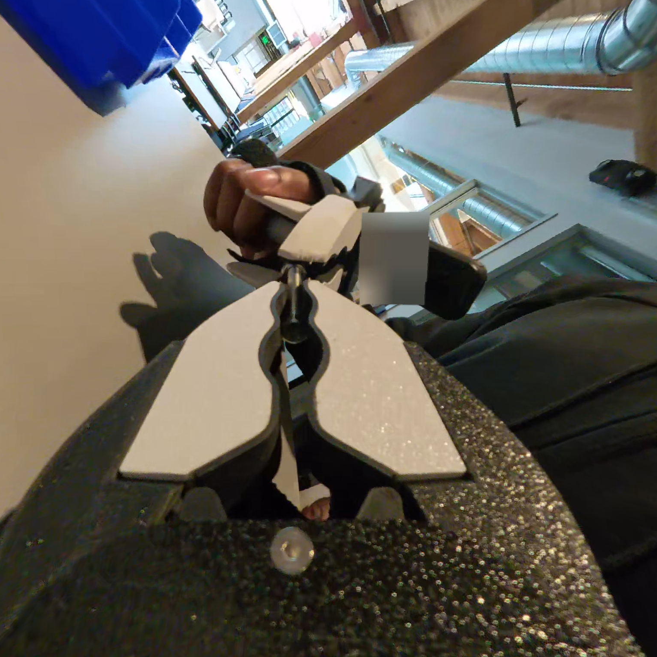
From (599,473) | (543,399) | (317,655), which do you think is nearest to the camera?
(317,655)

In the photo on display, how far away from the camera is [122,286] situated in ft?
0.598

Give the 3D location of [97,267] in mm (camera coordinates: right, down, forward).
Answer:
(-124, -33, 173)

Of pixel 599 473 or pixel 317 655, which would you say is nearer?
pixel 317 655

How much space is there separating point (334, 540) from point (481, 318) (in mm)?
393

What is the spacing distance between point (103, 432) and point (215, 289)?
23.2 cm

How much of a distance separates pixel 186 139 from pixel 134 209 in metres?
0.271

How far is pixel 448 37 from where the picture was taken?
1.498 metres

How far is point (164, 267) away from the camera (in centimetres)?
23.2

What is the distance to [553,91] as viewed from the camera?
10.585 feet

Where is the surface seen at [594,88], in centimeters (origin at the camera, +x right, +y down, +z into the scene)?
(207.3, -190.6, 289.2)

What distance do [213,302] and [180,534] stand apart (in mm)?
241

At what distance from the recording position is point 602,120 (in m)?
2.674

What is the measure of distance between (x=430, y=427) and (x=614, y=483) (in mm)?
225

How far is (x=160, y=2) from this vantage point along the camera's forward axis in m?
0.231

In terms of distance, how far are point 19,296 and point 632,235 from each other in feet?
8.458

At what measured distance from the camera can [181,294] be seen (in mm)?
236

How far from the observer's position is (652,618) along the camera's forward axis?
0.620ft

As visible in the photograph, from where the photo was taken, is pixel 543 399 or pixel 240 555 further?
pixel 543 399

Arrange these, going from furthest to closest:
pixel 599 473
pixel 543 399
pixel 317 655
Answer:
pixel 543 399 > pixel 599 473 > pixel 317 655

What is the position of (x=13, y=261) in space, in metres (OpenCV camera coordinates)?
(-0.131, -0.028, 0.130)

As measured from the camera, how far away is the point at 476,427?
0.078m
